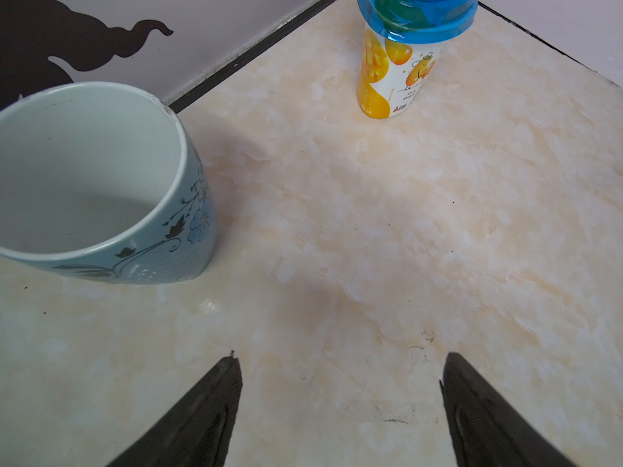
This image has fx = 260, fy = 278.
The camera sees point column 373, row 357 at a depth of 19.0 cm.
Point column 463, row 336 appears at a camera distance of 19.7 cm.
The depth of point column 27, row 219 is 13.3 cm.
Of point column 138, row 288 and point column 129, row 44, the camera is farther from point column 129, row 44.
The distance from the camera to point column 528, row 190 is 25.0 cm.
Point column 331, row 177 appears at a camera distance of 24.3 cm.
